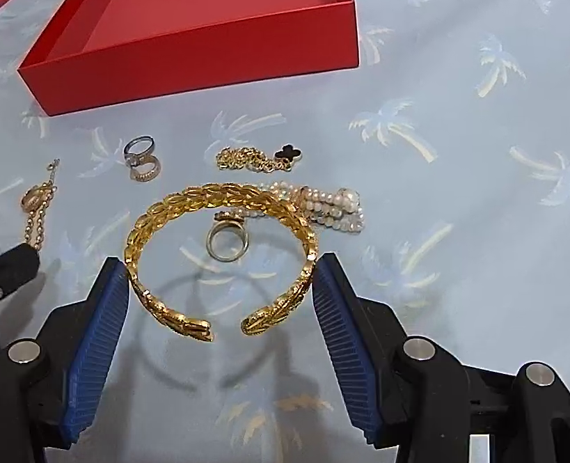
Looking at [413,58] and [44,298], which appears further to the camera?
[413,58]

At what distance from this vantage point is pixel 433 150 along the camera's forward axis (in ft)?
0.72

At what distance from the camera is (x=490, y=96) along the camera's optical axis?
0.23 meters

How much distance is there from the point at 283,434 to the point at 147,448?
0.181ft

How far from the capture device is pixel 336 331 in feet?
0.34

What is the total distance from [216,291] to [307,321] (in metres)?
0.04

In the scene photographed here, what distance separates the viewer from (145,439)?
15.7 centimetres

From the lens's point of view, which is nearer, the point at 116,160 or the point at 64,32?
the point at 116,160

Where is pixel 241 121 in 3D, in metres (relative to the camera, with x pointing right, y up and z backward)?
(-0.026, 0.066, -0.254)

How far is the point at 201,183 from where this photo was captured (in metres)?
0.23

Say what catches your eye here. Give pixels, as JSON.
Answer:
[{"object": "gold cuff bangle", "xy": [222, 250]}, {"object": "pearl bracelet", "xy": [323, 203]}]

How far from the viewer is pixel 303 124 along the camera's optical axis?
0.805ft

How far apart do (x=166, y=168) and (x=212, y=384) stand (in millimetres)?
130

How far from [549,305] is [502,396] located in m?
0.11

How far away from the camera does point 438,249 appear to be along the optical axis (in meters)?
0.19

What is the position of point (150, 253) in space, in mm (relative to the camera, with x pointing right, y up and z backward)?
(-67, -12, -209)

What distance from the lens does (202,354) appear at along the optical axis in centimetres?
17.7

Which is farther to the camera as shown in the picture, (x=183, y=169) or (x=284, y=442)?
(x=183, y=169)
